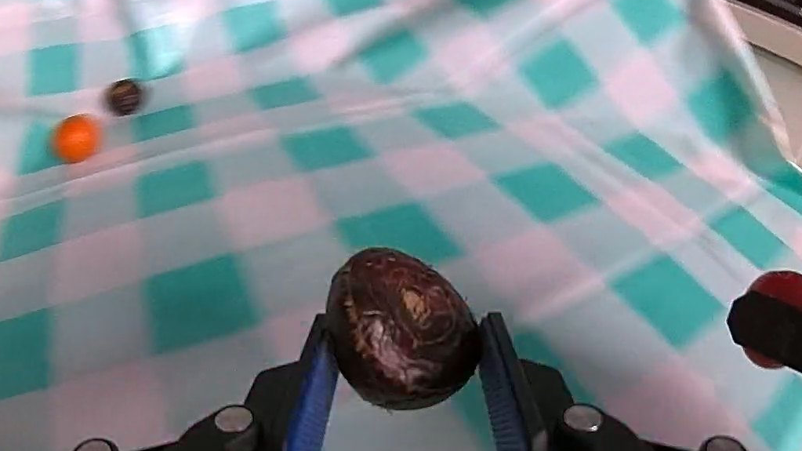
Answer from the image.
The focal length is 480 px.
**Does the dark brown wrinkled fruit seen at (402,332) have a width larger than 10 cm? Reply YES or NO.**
NO.

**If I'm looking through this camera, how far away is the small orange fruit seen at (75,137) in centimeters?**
Approximately 31.5 cm.

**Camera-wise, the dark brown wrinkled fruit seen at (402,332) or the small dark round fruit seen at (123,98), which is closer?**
The dark brown wrinkled fruit.

